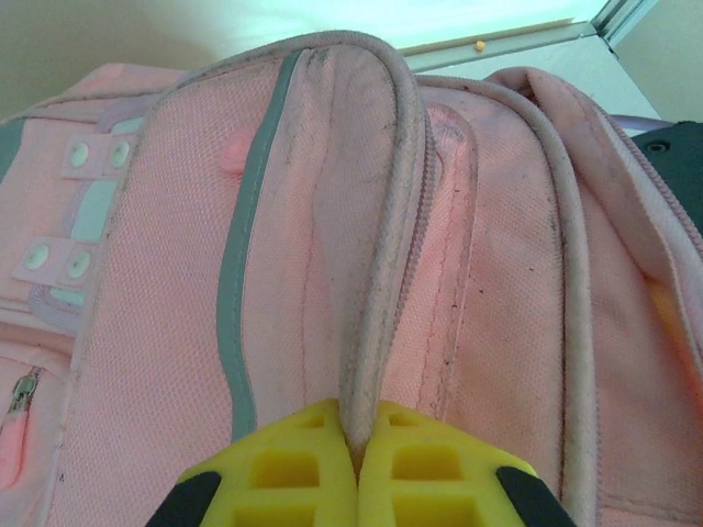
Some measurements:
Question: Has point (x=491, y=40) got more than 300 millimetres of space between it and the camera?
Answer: yes

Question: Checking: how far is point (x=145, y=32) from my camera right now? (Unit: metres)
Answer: About 0.338 metres from the camera.

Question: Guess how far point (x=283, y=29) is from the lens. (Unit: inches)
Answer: Roughly 15.4 inches.

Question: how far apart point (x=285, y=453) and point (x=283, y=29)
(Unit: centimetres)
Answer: My estimate is 40.8 centimetres.

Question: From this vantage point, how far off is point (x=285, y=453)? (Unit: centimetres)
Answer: It's roughly 7.1 centimetres from the lens.

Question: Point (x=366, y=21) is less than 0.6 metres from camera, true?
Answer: yes

